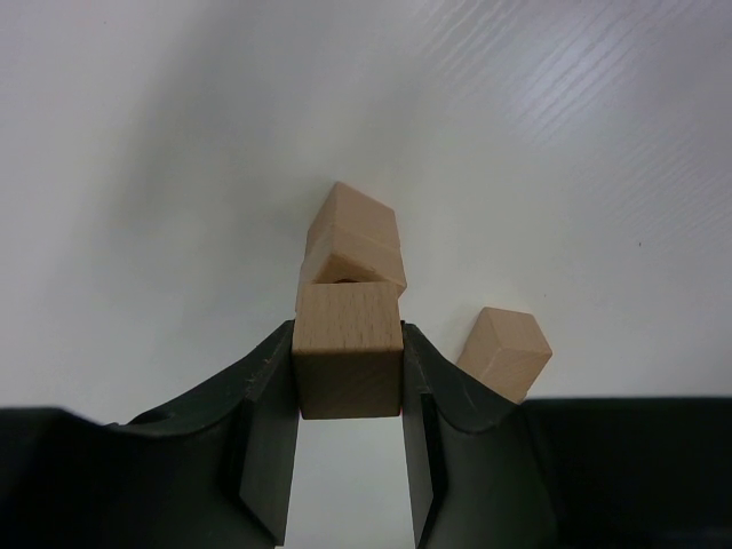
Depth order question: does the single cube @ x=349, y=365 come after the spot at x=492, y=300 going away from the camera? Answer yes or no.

No.

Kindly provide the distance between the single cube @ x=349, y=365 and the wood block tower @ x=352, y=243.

5.0 cm.

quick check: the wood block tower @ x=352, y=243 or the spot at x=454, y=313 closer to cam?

The wood block tower @ x=352, y=243.

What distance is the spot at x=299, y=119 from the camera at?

17.8 cm.

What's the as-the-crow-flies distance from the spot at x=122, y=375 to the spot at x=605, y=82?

28.4 cm.

